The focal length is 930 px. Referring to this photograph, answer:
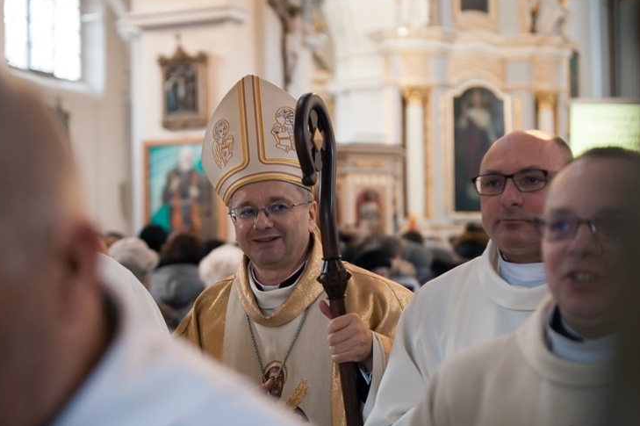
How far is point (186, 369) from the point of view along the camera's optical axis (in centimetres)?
111

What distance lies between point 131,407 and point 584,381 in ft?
1.90

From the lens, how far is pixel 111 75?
17692 mm

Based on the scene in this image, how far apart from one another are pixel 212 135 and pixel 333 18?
20.4 metres

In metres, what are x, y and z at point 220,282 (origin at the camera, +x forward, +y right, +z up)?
(3.97, -0.42, -0.29)

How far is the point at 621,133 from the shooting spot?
170 cm

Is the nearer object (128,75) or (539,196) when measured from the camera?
(539,196)

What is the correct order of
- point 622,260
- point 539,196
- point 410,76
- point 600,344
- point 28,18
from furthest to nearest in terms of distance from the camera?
point 410,76 > point 28,18 > point 539,196 > point 600,344 > point 622,260

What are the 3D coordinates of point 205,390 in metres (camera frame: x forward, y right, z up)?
(1.10, -0.13, -0.21)

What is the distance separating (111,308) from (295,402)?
238 cm

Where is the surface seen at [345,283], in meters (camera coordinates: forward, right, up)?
(2.83, 0.08, -0.21)

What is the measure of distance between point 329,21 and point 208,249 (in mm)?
18113

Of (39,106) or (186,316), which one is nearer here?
(39,106)

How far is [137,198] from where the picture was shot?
13.0m

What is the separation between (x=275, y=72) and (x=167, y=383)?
39.7 ft

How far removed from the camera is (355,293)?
3.45 metres

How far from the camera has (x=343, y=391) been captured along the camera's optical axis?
2.89 m

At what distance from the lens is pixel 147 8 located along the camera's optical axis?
12.4 metres

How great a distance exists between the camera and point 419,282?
238 inches

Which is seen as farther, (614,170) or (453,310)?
(453,310)

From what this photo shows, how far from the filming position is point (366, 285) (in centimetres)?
348

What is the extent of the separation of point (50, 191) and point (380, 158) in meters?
17.6

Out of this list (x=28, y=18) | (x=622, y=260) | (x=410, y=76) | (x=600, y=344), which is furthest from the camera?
(x=410, y=76)
